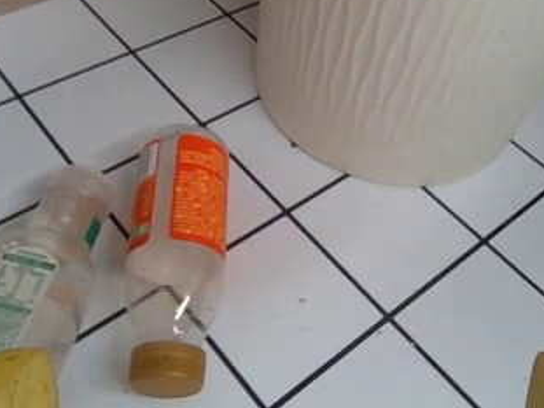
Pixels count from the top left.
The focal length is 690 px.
Q1. Assess if the spot at pixel (x=58, y=147) is at a larger distance from the camera than the orange-labelled bottle at pixel (x=177, y=216). Reply YES or NO.
A1. YES

Q2. Depth reading at the green-labelled bottle at pixel (x=14, y=286)?
A2. 36.2 cm or so.

Q3. How far into the scene is the spot at pixel (x=543, y=86), counting from the camera?
A3. Looks like 47.5 cm.

Q4. So how far away from us is the spot at pixel (x=471, y=181) in this picture?
A4. The camera is 52.6 cm from the spot at pixel (x=471, y=181).

Q5. what is distance of the spot at pixel (x=347, y=244) to the camera
A5. Somewhere near 47.6 cm.

Q6. What's the length of the vector from the green-labelled bottle at pixel (x=14, y=286) to the orange-labelled bottle at pixel (x=177, y=216)?
A6. Somewhere around 9.3 cm.

Q7. how about the spot at pixel (x=161, y=356), is it farther than 70 cm from the camera
Reply YES or NO.
A7. NO

Q8. Between the spot at pixel (x=261, y=133) and the spot at pixel (x=198, y=263), which is nearer the lens?
A8. I'd say the spot at pixel (x=198, y=263).

